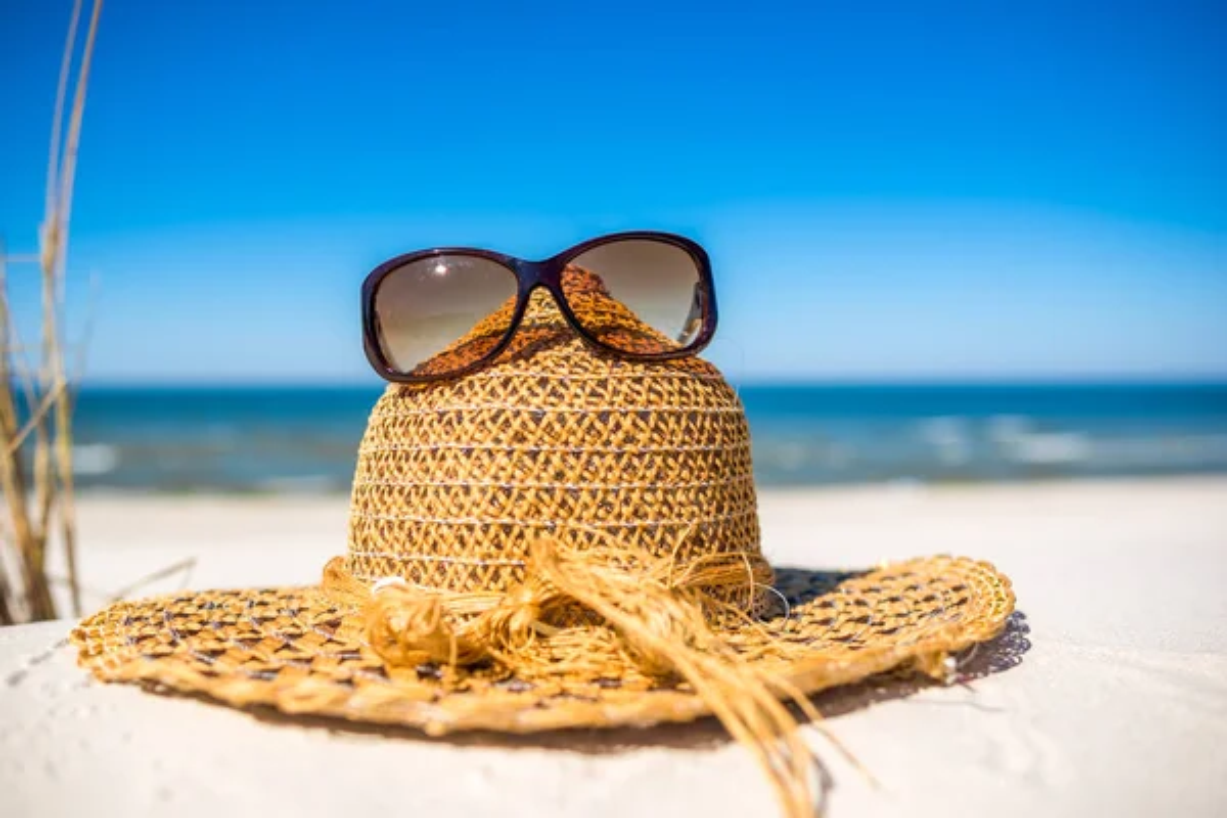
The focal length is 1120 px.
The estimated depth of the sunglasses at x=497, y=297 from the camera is 19.1 in.
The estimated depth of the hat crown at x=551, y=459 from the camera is 17.6 in.
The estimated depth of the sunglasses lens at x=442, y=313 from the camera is 19.5 in.
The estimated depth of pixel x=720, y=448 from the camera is 18.8 in.
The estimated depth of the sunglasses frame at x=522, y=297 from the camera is 18.3 in.
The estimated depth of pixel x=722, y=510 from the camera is 18.6 in.
